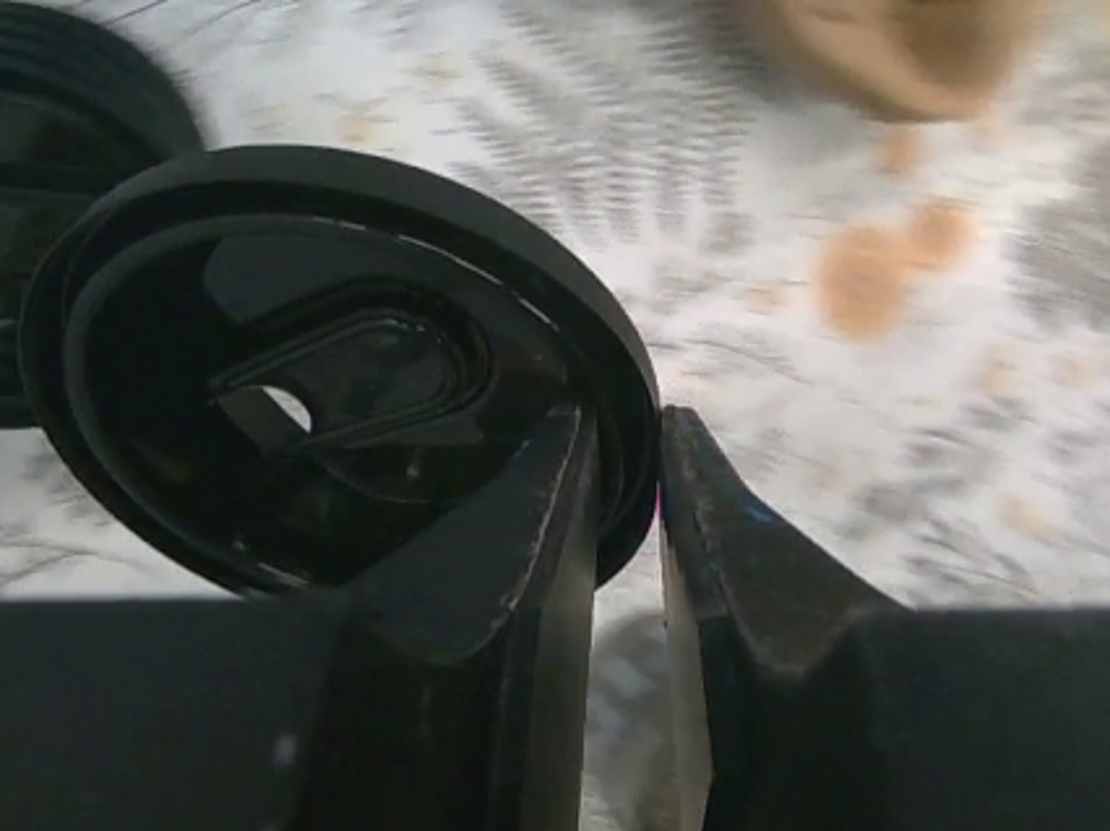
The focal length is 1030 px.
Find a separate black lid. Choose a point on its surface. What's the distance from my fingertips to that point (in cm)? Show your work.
Where the fingertips would meet: at (627, 425), depth ≈ 14.9 cm
Separate black lid: at (287, 350), depth ≈ 14.7 cm
Forward = object depth − fingertip depth = 14.7 − 14.9 = -0.2 cm
Right of the fingertips ≈ -4.9 cm
Down from the fingertips ≈ -1.1 cm
Distance = √(forward² + right² + down²) = √((-0.2)² + (-4.9)² + (-1.1)²) = 5.0 cm
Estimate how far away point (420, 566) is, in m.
0.08
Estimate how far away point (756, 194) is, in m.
0.38
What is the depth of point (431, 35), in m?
0.33
